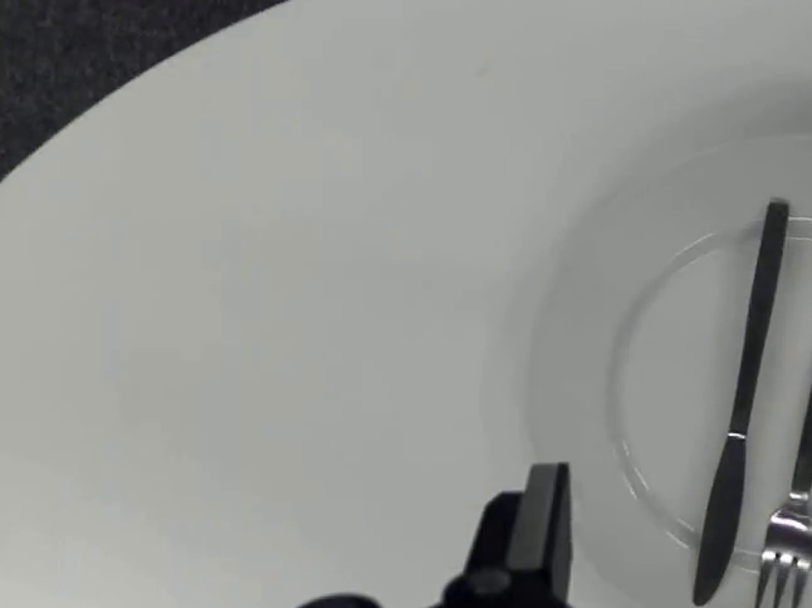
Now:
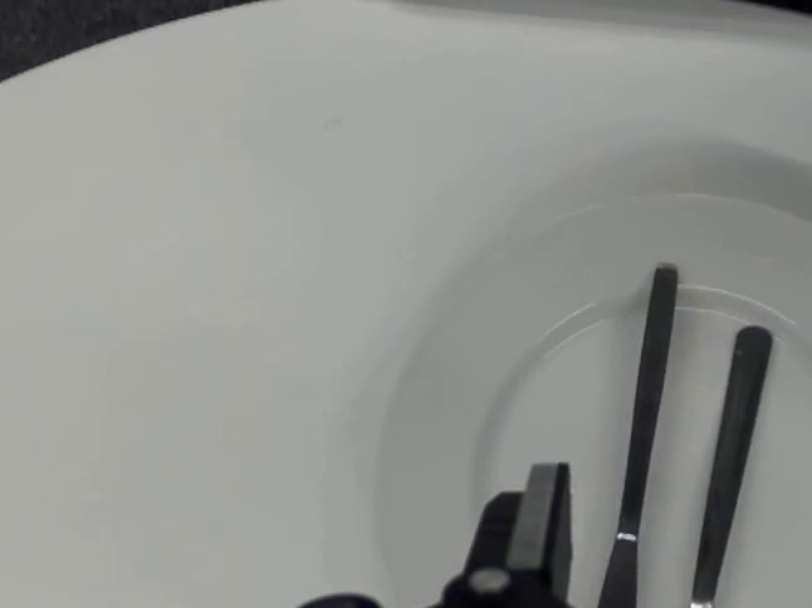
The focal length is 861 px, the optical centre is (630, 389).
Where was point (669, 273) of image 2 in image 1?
[781, 206]
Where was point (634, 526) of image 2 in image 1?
[743, 427]
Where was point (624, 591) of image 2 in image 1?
[733, 481]
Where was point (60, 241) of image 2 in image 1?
[262, 177]
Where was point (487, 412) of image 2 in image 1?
[619, 327]
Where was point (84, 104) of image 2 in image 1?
[276, 56]
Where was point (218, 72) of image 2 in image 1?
[386, 25]
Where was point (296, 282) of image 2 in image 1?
[455, 212]
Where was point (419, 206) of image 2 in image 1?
[560, 145]
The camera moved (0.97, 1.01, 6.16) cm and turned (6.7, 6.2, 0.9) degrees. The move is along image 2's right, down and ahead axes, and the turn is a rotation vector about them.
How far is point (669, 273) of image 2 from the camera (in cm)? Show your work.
Match in image 1: (781, 206)
Lens distortion: small
Corrected for the turn = (781, 206) rotated by (-6.7, -6.2, -0.9) degrees = (682, 309)
Parallax in y = 309 - 273 = 36 px
Pixels from centre = 309 - 389 = -80 px
Depth = (focal length × move down - pixels from centre × move ahead) / parallax = (861 × 1.01 - (-80) × 6.16) / 36 = (869.61 - (-492.8)) / 36 = 1362.41 / 36 = 37.8 cm
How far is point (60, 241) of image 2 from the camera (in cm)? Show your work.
Match in image 1: (262, 177)
Lens distortion: small
Corrected for the turn = (262, 177) rotated by (-6.7, -6.2, -0.9) degrees = (153, 280)
Parallax in x = 153 - 60 = 93 px
Pixels from centre = 153 - 630 = -477 px
Depth = (focal length × move right - pixels from centre × move ahead) / parallax = (861 × 0.97 - (-477) × 6.16) / 93 = (835.17 - (-2938.32)) / 93 = 3773.49 / 93 = 40.6 cm
